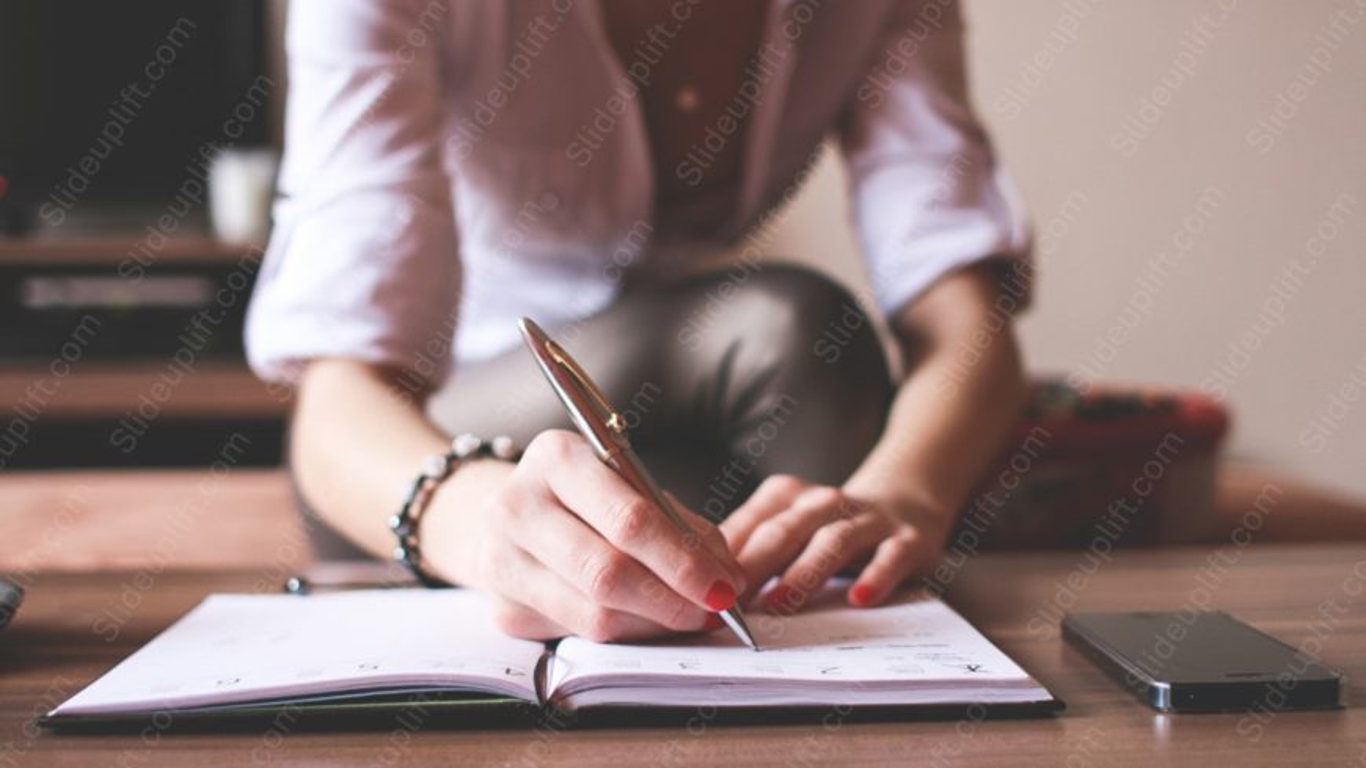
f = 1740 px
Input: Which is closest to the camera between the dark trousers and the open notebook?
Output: the open notebook
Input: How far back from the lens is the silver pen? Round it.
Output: ~56 cm
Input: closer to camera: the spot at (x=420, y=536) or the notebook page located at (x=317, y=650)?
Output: the notebook page located at (x=317, y=650)
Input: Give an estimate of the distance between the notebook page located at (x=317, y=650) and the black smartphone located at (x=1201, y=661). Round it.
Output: ~28 cm
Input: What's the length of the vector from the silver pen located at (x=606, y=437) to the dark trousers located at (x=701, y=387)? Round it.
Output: ~28 cm
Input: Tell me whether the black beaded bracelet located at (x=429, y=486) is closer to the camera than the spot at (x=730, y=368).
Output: yep
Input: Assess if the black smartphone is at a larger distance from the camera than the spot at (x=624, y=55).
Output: nope
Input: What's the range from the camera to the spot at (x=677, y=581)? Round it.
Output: ~54 cm
